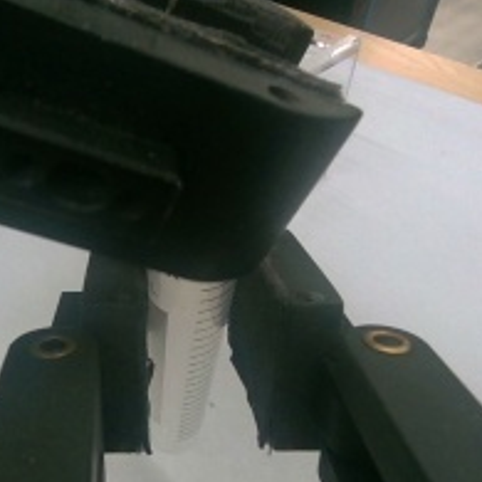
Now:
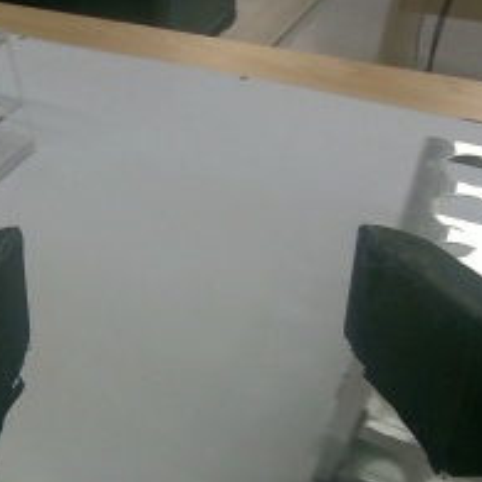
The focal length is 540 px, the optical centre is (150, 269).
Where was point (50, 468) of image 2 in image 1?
out of view
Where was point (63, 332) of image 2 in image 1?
hidden
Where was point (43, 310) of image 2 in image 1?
hidden
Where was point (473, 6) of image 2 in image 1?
out of view
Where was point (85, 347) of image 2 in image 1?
hidden
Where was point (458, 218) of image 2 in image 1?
out of view
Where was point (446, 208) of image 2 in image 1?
out of view
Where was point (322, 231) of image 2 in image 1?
out of view
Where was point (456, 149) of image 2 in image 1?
out of view
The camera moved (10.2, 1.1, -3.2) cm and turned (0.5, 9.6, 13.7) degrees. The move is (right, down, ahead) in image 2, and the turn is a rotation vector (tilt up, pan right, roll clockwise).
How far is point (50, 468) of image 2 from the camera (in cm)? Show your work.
Match in image 1: out of view, so can't triangulate
Estimated depth ≈ 18.6 cm
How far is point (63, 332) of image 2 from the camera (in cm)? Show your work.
Match in image 1: hidden, so can't triangulate
Estimated depth ≈ 22.9 cm
